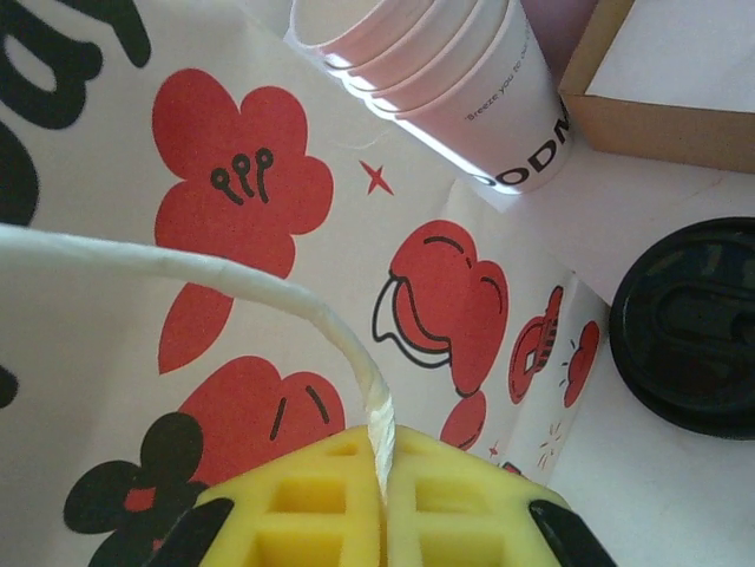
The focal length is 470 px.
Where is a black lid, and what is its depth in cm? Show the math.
Pixel: (684, 325)
Opposite edges: (681, 228), (681, 427)
Apparent size = 427 - 228 = 199 px
True size ~ 8.4 cm
Distance = focal length * true size / apparent size = 470 * 8.4 / 199 = 19.8 cm
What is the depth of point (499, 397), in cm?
17.1
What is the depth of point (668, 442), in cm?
19.9
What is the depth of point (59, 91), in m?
0.064
